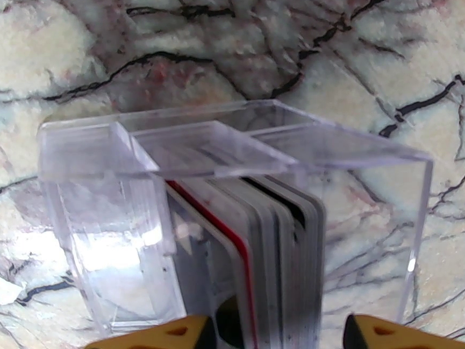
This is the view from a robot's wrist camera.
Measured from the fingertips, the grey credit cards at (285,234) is 2.8 centimeters away.
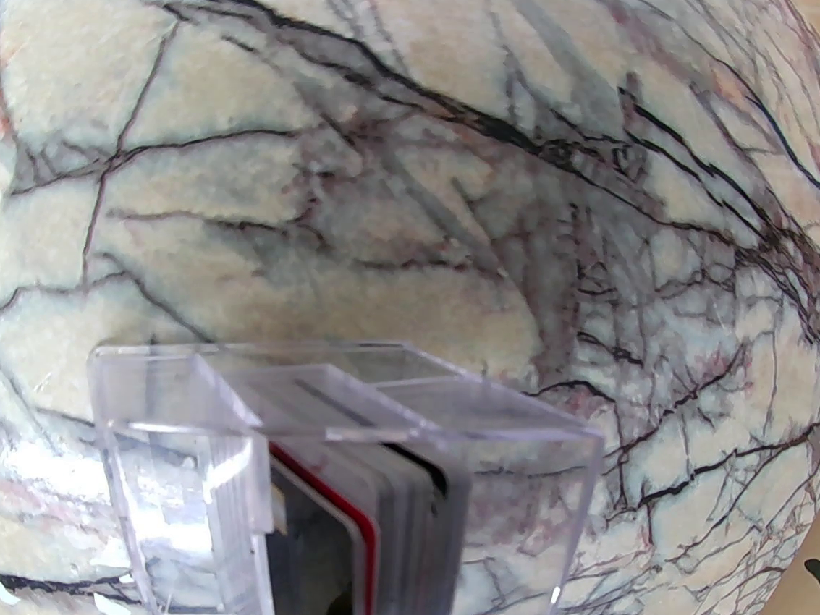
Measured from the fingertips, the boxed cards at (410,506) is 2.8 centimeters away.
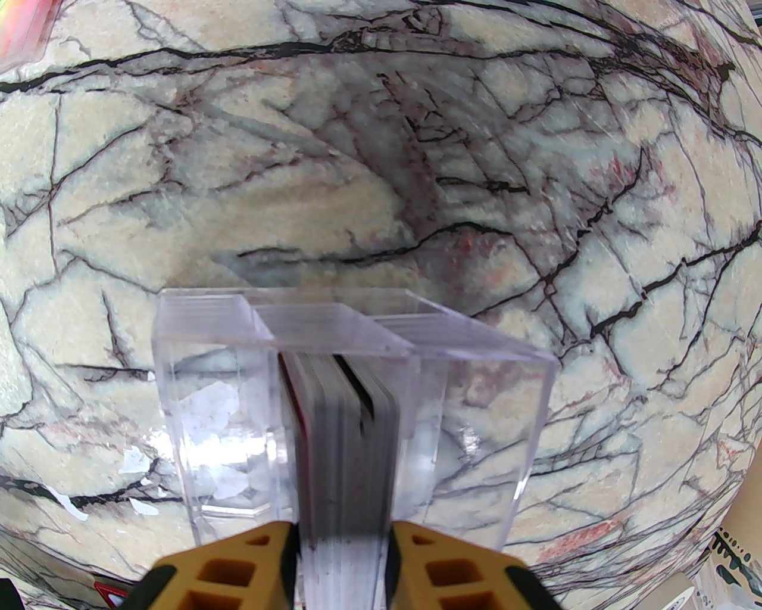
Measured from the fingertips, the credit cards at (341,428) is 3.1 centimeters away.
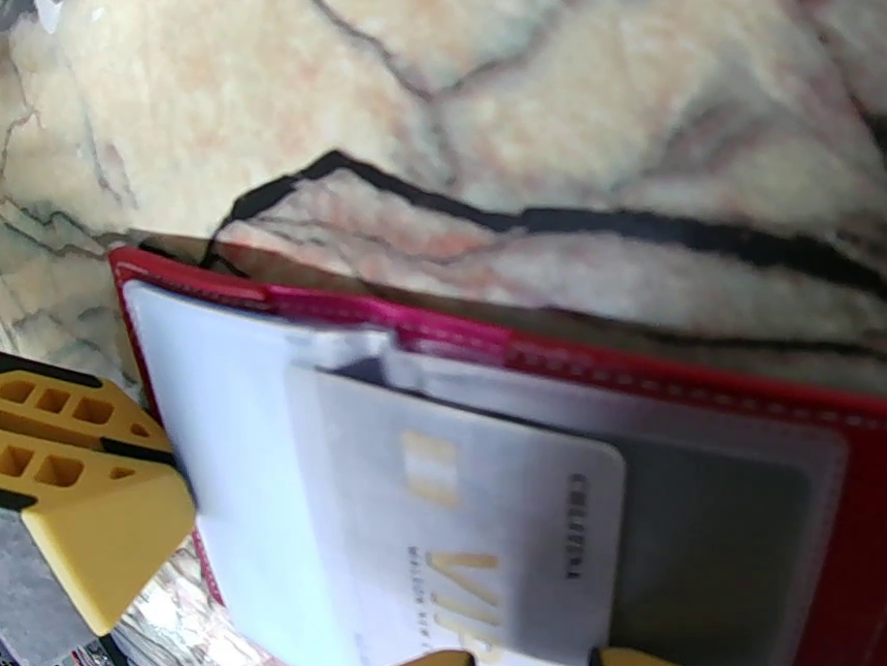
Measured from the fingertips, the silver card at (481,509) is 2.0 centimeters away.
